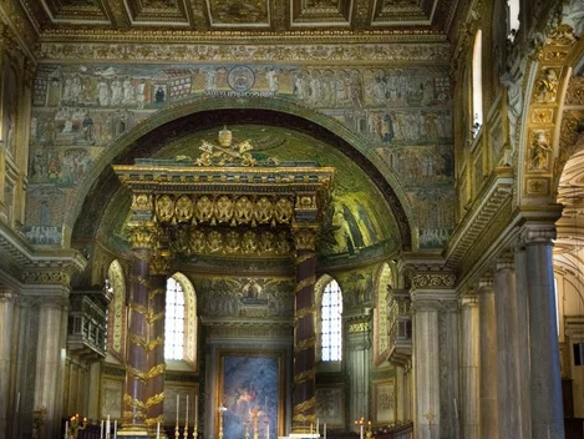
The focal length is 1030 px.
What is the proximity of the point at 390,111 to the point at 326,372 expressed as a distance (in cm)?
1191

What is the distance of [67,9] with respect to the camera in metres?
27.9

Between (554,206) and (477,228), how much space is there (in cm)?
401

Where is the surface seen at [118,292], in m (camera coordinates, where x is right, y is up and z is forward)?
(-5.85, -2.46, 34.55)

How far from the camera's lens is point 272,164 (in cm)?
2658

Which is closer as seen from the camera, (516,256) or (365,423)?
(516,256)

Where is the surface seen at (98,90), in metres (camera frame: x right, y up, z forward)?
(-5.40, 3.60, 28.62)

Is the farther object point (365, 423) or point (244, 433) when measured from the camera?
point (244, 433)

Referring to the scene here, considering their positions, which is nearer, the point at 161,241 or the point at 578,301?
the point at 161,241

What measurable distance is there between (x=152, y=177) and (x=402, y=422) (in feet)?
37.0

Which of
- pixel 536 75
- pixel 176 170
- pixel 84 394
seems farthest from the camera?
pixel 84 394

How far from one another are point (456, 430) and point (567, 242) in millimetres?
7570

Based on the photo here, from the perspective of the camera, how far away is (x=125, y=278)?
34.6 metres

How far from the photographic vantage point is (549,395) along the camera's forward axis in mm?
18883

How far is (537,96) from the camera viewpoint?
62.3ft

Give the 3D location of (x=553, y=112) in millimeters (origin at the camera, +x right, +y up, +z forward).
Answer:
(4835, 1969, 19162)

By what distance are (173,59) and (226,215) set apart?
5786 mm

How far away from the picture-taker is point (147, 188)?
2555 cm

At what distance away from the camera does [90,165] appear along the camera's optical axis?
2817 cm

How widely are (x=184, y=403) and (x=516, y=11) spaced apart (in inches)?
808

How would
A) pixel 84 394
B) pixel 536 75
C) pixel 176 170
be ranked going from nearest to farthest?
pixel 536 75, pixel 176 170, pixel 84 394

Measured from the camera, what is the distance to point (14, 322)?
27062 millimetres

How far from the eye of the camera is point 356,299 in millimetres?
36391
